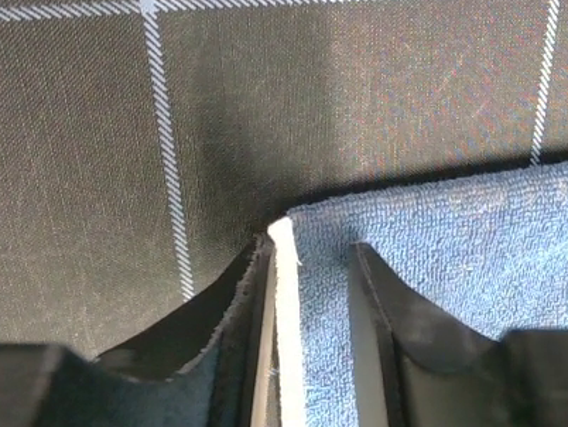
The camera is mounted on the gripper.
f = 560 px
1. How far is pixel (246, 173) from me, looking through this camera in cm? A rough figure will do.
14
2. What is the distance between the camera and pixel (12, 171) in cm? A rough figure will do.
13
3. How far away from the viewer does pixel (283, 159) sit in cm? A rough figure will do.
14
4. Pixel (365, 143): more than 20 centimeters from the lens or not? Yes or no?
No
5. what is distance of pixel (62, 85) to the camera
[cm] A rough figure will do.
13
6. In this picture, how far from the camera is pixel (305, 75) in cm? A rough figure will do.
14
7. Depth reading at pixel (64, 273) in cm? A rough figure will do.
15
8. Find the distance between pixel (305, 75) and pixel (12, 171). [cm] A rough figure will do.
7
